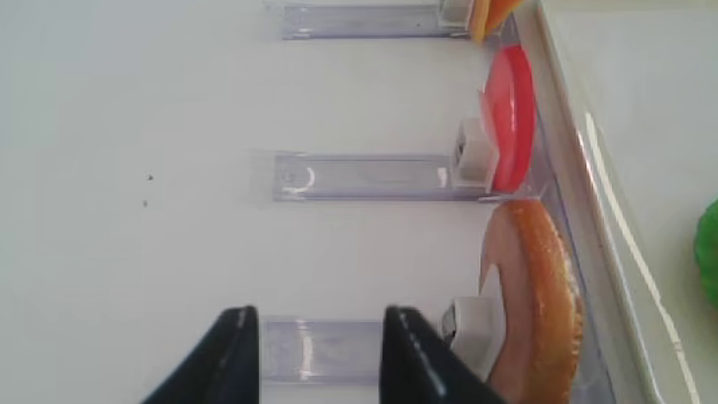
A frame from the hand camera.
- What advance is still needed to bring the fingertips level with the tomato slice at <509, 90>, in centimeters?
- Approximately 23.4 cm.
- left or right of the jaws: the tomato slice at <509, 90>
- Right.
